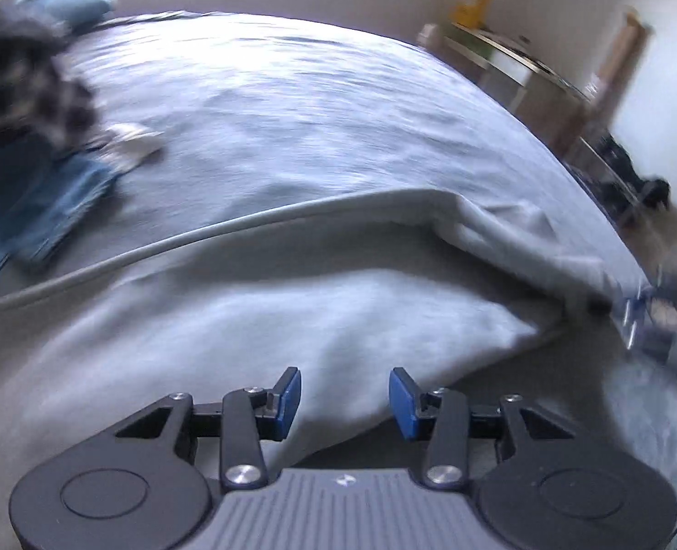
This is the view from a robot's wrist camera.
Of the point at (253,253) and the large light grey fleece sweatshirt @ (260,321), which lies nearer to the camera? large light grey fleece sweatshirt @ (260,321)
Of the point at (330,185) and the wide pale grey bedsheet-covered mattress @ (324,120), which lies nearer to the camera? point at (330,185)
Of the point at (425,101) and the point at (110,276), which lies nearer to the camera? point at (110,276)
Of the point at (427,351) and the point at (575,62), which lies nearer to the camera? point at (427,351)
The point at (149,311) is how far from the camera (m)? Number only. 0.210
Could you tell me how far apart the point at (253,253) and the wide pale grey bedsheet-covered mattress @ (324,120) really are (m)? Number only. 0.285
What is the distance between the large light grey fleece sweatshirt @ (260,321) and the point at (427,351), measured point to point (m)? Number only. 0.117
